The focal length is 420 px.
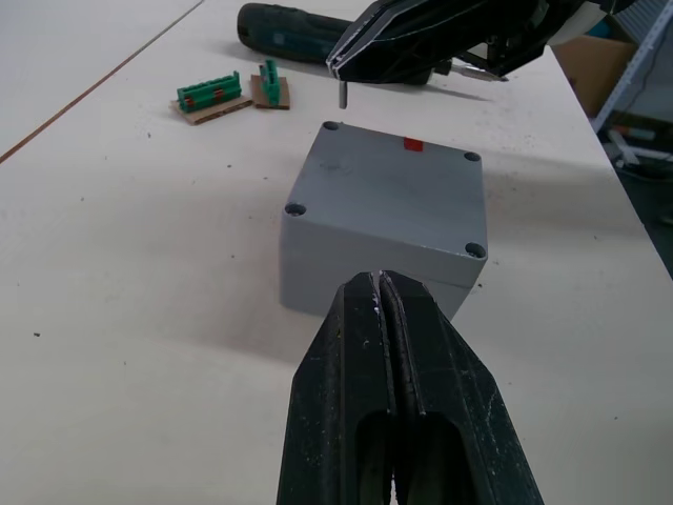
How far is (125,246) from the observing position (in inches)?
7.92

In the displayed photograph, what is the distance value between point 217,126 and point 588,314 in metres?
0.25

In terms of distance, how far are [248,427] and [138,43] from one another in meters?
0.34

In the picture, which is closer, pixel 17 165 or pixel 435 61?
pixel 435 61

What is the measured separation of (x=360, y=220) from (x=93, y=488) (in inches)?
5.02

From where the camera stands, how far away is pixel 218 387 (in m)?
0.16

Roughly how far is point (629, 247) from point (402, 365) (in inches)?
10.06

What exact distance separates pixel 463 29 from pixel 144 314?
172mm

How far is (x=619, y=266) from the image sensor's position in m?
0.24

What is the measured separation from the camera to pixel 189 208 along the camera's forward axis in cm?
22.4

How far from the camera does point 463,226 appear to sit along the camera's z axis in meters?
0.16

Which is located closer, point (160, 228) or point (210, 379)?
point (210, 379)

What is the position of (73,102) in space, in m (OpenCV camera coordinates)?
(-0.178, -0.100, 0.277)

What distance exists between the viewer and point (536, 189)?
0.28 m

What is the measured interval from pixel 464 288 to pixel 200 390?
4.26 inches

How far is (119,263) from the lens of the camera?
194 mm

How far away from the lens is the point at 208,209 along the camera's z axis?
22.6 cm

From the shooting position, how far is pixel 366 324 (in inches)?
2.84

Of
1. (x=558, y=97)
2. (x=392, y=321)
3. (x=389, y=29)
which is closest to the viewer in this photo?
(x=392, y=321)

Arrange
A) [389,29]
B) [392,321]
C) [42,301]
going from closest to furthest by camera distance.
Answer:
[392,321] → [389,29] → [42,301]

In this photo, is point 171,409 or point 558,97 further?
point 558,97

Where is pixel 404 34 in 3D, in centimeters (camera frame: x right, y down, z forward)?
(2.5, -7.8, 15.0)

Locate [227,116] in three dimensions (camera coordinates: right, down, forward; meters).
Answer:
(-0.077, -0.094, 0.291)
